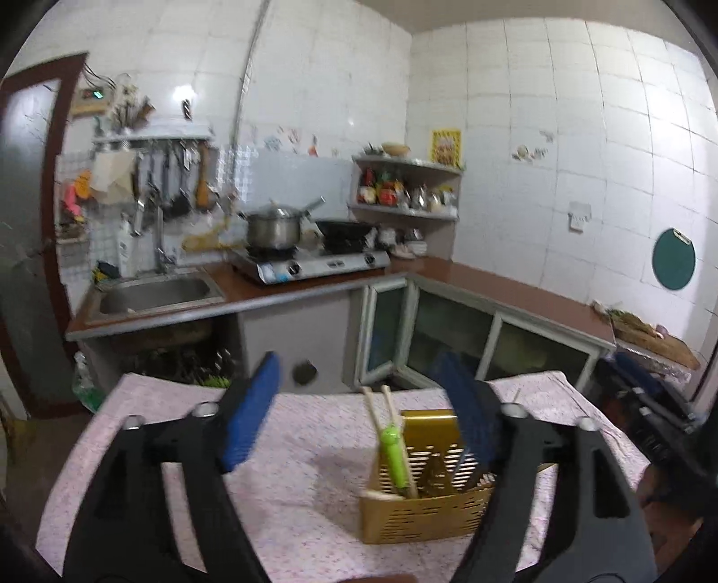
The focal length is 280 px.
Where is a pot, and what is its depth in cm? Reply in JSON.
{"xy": [275, 225], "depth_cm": 106.8}
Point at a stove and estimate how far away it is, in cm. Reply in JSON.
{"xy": [273, 268], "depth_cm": 99.2}
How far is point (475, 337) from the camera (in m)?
1.27
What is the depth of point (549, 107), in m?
1.14
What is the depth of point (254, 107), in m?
1.16
